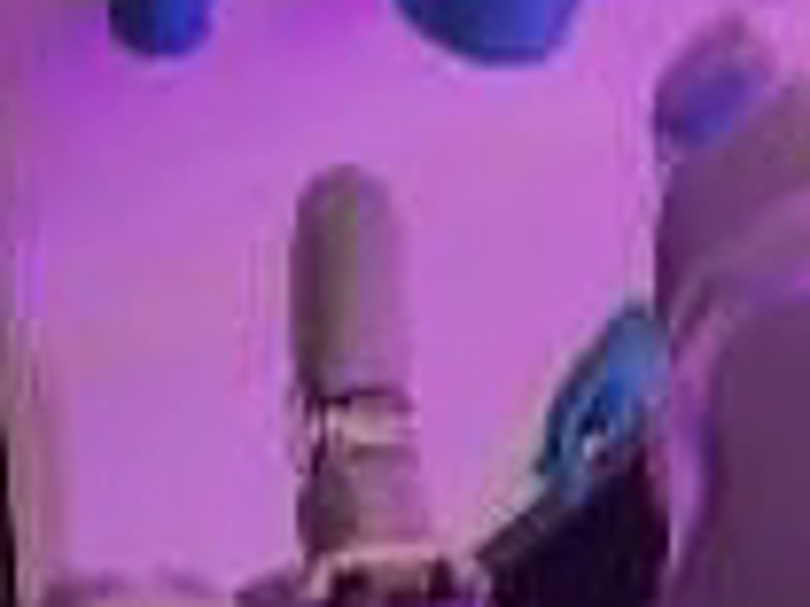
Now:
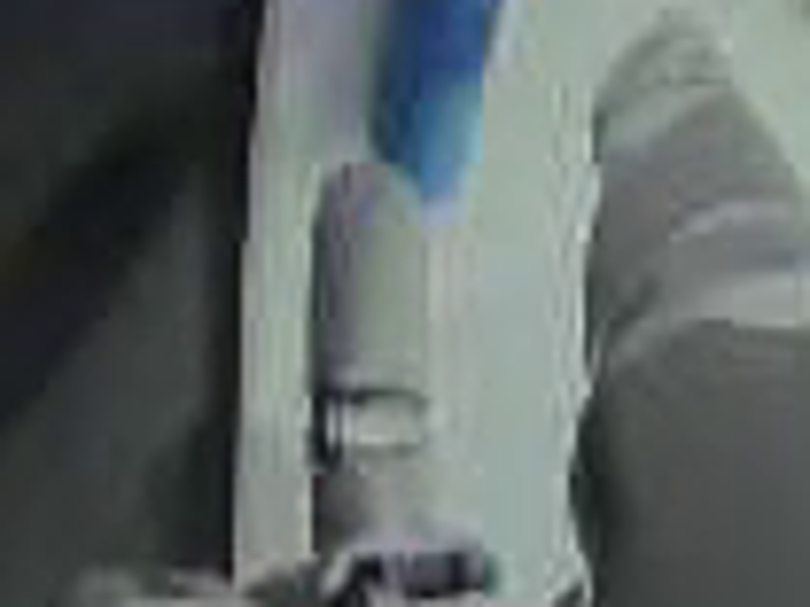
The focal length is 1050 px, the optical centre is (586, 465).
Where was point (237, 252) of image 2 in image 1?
out of view
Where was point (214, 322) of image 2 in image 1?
out of view
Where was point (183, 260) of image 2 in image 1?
out of view
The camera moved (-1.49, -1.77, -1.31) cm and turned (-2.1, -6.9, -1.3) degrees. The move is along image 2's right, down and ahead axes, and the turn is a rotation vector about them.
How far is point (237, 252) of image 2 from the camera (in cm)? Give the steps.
Match in image 1: out of view, so can't triangulate
Estimated depth ≈ 14.8 cm
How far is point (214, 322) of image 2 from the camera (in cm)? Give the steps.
Match in image 1: out of view, so can't triangulate
Estimated depth ≈ 15.4 cm
